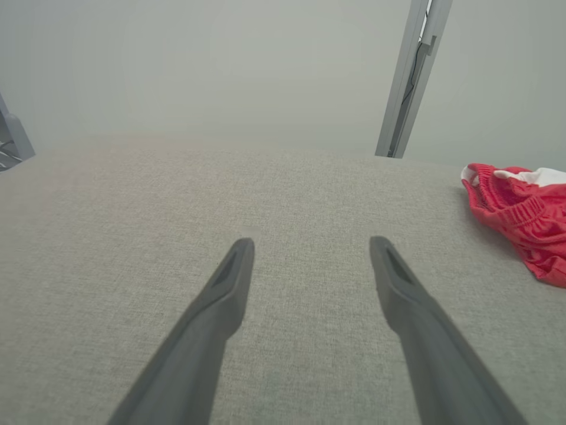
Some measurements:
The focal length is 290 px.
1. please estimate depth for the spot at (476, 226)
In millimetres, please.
253 mm
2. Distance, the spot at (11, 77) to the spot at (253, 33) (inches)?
24.6 in
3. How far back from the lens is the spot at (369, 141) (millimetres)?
674 mm
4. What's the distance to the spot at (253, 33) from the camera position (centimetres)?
60.1 cm
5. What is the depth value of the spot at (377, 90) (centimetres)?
61.0 cm
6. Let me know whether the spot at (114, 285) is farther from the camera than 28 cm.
No
